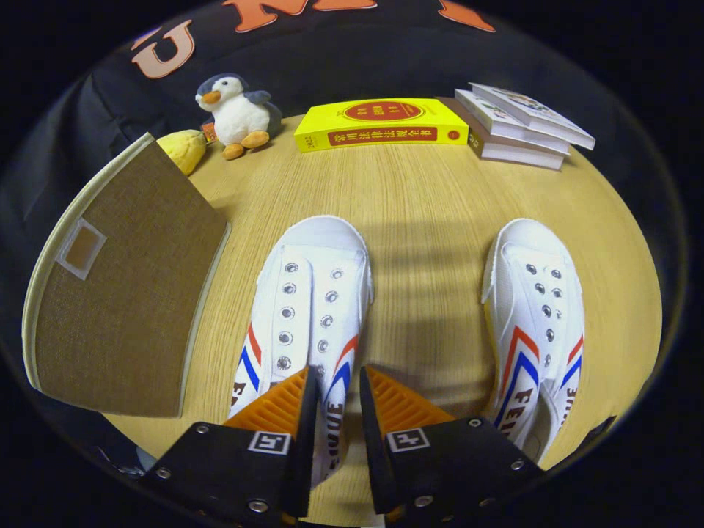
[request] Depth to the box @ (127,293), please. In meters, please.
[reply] 0.127 meters
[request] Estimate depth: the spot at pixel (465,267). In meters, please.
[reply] 0.201 meters
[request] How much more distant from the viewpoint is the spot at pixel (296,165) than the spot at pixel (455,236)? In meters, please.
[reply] 0.107 meters
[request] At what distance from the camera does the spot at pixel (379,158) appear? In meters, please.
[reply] 0.302 meters
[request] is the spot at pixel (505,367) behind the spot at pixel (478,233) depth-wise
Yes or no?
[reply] no
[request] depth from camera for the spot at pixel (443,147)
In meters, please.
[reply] 0.305 meters
